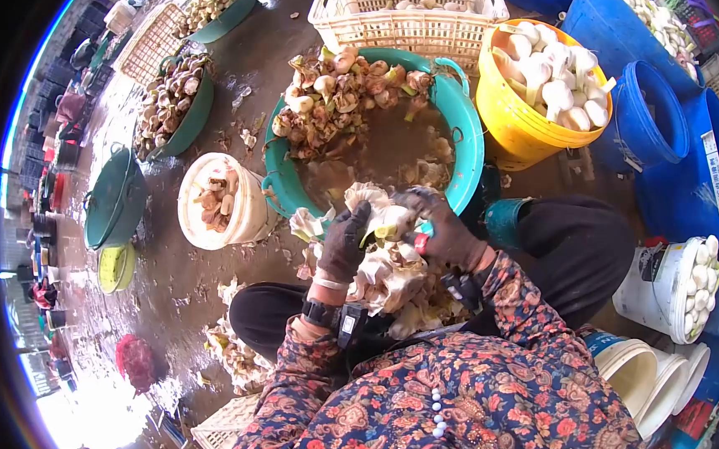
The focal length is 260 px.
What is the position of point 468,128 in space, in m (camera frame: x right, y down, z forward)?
(0.259, -0.235, 0.550)

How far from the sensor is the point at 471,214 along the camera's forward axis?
606 millimetres

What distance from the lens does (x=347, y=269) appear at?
14.81 inches

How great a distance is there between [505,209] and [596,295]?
257 millimetres

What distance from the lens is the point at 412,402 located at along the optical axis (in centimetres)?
19.3

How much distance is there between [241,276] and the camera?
0.832 meters

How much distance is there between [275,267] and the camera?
799 millimetres

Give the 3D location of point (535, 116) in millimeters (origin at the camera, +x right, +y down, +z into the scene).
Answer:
(291, -187, 331)

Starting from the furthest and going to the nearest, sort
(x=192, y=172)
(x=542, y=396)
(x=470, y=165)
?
(x=192, y=172)
(x=470, y=165)
(x=542, y=396)

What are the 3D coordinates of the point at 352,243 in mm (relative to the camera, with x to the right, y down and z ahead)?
(-10, 28, 376)

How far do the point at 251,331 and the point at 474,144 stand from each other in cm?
61.8

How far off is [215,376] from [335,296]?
982 millimetres

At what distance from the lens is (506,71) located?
1.182 ft

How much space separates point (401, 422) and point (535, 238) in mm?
387

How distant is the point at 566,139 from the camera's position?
0.328 m

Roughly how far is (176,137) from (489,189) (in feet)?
3.575

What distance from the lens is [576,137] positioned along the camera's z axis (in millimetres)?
317

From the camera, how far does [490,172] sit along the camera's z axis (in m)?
0.620

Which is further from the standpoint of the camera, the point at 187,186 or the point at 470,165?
the point at 187,186

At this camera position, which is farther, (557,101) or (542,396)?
(557,101)

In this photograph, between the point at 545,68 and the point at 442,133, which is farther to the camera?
the point at 442,133

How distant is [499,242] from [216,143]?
1.031 meters

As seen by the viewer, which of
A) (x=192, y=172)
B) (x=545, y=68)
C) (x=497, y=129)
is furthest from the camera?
(x=192, y=172)
